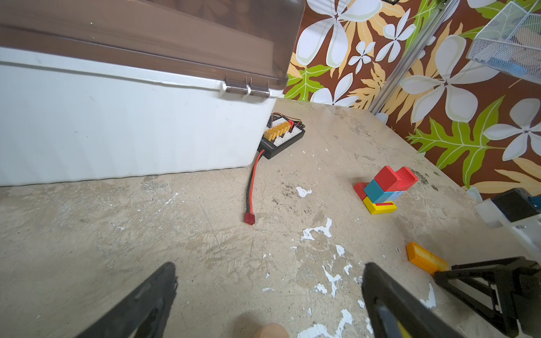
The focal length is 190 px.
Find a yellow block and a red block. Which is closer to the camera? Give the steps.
Yellow block: at (382, 208), depth ≈ 33.6 cm
Red block: at (399, 181), depth ≈ 30.3 cm
Comparison: 30.3 < 33.6
Closer to the camera: red block
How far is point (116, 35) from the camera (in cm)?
13.9
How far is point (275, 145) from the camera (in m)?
0.359
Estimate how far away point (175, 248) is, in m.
0.198
